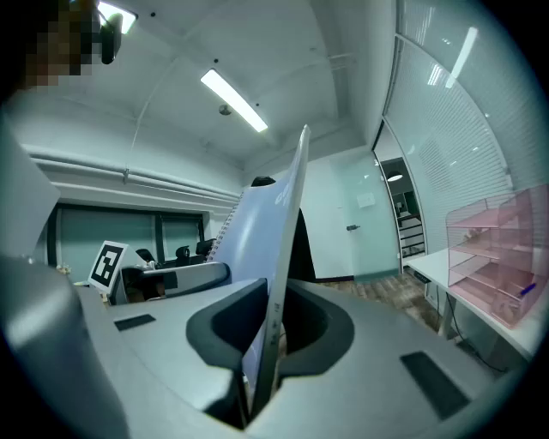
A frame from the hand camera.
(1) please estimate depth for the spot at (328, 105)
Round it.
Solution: about 6 feet
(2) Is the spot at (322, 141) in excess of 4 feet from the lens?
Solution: yep
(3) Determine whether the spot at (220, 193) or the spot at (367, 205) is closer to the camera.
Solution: the spot at (367, 205)
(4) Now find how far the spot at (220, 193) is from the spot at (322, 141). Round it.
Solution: about 8 feet
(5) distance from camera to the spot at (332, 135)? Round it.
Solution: about 8 feet
